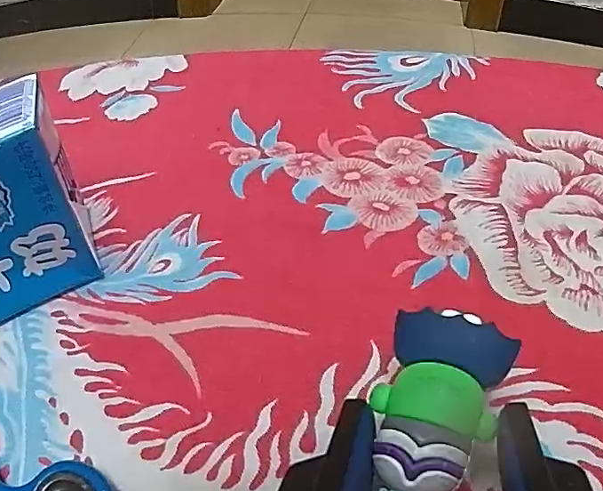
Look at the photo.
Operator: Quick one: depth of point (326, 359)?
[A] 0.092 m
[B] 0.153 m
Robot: B
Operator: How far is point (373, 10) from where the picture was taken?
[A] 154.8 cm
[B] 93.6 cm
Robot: A
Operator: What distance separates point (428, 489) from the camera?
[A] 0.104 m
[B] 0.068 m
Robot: A
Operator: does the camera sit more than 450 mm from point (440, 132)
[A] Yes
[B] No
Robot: B
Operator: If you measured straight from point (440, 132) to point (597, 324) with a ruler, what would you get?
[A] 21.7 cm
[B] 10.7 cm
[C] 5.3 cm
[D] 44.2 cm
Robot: B
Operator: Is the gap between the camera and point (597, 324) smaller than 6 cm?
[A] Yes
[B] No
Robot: B
